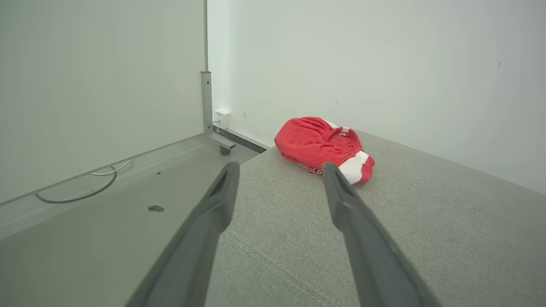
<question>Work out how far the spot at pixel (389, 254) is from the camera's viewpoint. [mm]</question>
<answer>61 millimeters or so.</answer>
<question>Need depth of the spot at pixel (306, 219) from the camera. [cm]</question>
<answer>Roughly 28.2 centimeters.</answer>
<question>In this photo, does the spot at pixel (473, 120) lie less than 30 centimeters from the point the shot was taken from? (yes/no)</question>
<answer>no</answer>
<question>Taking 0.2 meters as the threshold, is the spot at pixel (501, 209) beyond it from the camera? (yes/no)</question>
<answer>yes</answer>
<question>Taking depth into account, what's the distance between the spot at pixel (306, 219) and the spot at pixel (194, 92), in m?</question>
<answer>About 0.822 meters, straight-line.</answer>
